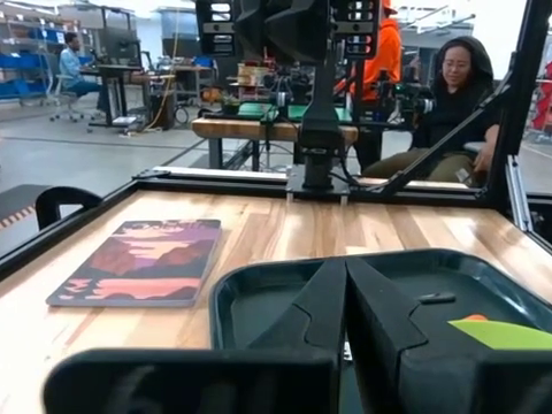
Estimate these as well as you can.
**Is the spot at (183, 105) further back in the scene than the spot at (45, 185)? Reply YES or NO.**
YES

**In terms of distance to the camera, which is greater: the spot at (163, 70) or the spot at (472, 342)?**
the spot at (163, 70)

**distance camera the spot at (12, 153)**
about 14.0 ft

**what depth is the spot at (198, 146) at**
about 15.5 ft

